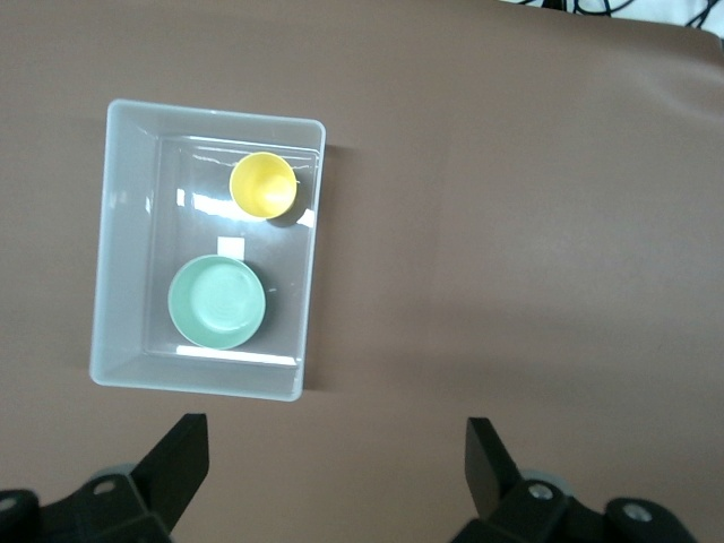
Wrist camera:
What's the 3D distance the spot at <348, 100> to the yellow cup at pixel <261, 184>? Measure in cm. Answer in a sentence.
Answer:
I get 16.3 cm.
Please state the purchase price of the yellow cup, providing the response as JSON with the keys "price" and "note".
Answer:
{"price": null, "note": "The price of the yellow cup cannot be determined from the photograph."}
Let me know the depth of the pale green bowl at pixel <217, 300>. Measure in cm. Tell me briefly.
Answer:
Roughly 59.4 cm.
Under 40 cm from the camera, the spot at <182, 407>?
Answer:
No
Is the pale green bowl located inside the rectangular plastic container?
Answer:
Yes, the pale green bowl is inside the container.
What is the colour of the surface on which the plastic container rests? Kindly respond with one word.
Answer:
Brown
